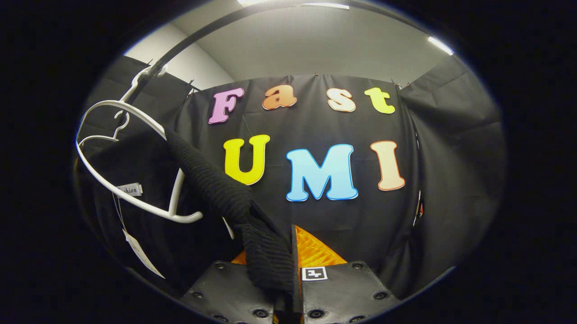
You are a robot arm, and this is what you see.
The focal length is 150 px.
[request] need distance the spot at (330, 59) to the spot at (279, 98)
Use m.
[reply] 1.667 m
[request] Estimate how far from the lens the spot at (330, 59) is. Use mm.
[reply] 1540 mm
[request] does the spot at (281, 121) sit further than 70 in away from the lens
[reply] no
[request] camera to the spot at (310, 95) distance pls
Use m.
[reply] 0.796 m
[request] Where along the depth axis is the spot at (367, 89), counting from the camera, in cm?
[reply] 75.3 cm
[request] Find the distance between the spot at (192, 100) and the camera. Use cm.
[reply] 91.6 cm
